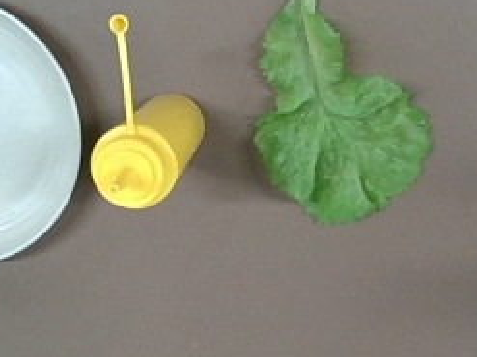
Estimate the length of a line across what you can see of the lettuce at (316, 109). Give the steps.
Real size ≈ 14.5 cm
Endpoints: (261, 45), (392, 197)
Size in pixels = √((392 - 261)² + (197 - 45)²) = 201 px
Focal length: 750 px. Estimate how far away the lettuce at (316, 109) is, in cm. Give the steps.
Depth = focal length · real size / size in pixels = 750 · 14.5 / 201 = 54.1 cm
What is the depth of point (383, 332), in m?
0.581
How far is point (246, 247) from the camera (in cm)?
56.8
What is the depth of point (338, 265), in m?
0.569
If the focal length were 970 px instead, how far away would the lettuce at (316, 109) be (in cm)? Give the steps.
Depth = focal length · real size / size in pixels = 970 · 14.5 / 201 = 70.0 cm
